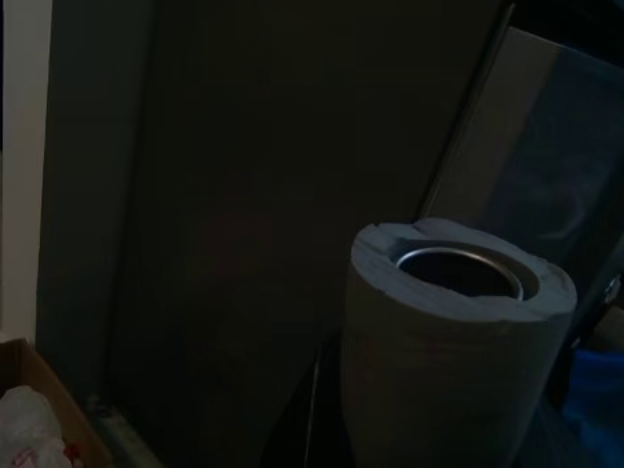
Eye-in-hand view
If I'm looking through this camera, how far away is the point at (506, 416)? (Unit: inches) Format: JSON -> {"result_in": 2.4}
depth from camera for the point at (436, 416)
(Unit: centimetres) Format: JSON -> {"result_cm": 6.0}
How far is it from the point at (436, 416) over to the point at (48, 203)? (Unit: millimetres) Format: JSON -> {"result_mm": 792}
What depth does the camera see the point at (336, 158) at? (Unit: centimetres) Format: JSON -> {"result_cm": 52.8}
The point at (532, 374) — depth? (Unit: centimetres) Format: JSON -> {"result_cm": 6.1}
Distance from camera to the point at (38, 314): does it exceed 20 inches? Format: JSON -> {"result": true}
